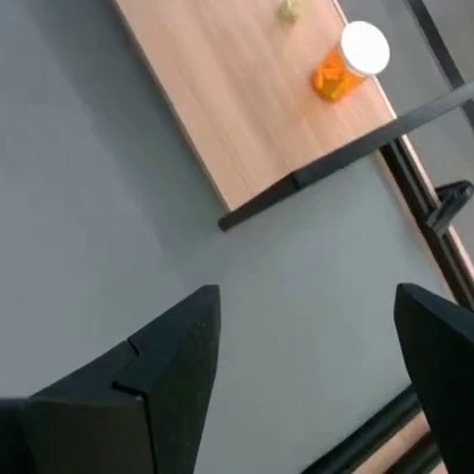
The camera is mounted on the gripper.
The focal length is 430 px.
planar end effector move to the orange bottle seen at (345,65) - 4 cm right and 6 cm up
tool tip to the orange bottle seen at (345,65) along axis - 27 cm
